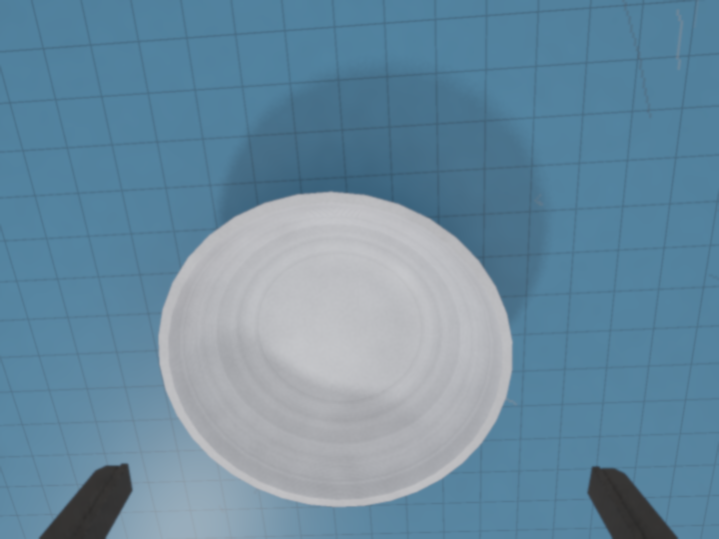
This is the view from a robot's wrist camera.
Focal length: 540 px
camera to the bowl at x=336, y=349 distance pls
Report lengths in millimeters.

198 mm, roughly.

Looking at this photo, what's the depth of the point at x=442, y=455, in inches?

The camera is 7.3 in from the point at x=442, y=455.

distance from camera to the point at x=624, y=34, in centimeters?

I'd say 16.3 cm.

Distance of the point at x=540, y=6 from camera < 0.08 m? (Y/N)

N

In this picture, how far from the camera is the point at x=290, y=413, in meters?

It's 0.203 m away.

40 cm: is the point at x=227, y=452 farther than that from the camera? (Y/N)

N

